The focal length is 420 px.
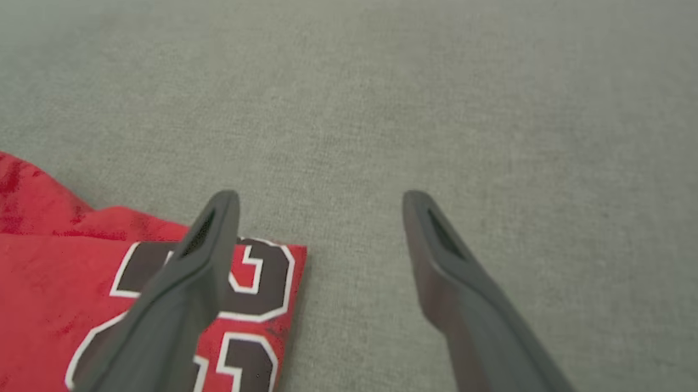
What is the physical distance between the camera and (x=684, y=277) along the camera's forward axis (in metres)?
0.201

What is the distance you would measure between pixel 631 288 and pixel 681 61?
196 millimetres

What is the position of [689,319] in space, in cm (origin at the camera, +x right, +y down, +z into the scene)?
(14.8, 5.4, 19.1)

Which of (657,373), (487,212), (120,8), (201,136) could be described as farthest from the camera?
(120,8)

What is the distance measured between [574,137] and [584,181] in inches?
1.33

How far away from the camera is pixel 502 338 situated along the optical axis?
0.239ft

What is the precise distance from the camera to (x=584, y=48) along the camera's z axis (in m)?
0.310

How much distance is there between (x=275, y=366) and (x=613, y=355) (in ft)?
0.467

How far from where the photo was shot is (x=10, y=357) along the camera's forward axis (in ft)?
0.541

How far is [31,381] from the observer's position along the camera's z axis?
0.159 metres

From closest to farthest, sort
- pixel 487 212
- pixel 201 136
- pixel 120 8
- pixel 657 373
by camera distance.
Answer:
pixel 657 373
pixel 487 212
pixel 201 136
pixel 120 8

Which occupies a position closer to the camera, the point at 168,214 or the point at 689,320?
the point at 689,320

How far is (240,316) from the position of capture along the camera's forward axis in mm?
178

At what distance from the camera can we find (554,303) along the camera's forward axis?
196mm

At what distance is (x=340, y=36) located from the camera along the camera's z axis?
33.7 cm

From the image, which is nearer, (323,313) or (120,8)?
(323,313)

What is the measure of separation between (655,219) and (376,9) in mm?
263

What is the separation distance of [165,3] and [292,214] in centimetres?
31.9

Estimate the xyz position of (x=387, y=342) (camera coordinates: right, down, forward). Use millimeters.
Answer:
(17, 66, 191)

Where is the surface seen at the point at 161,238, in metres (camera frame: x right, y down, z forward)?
(-0.101, 0.023, 0.218)

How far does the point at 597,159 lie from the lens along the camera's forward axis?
244 millimetres

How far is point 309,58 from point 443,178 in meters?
0.151

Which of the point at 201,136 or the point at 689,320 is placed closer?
the point at 689,320
